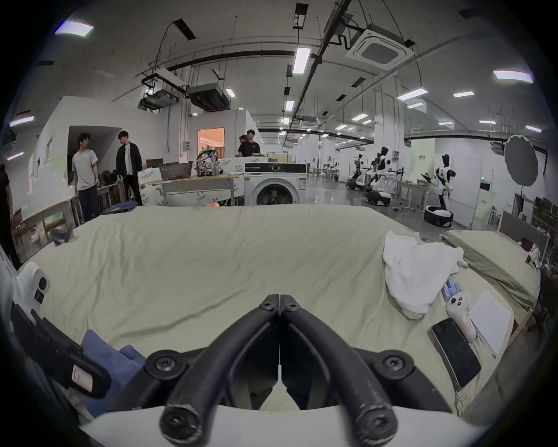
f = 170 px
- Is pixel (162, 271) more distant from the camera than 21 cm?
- yes
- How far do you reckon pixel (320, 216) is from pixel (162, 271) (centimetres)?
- The direct distance between pixel (320, 216) and pixel (162, 271) works out to 70.4 cm.
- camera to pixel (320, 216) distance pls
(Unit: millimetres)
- The distance from the camera to pixel (320, 216) is 805 mm.
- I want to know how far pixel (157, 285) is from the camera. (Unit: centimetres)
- The estimated depth of pixel (157, 285) from the camera is 31.1 cm.
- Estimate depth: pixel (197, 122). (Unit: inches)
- The distance from the camera to pixel (197, 122) is 207.3 in.
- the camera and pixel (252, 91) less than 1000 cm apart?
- yes
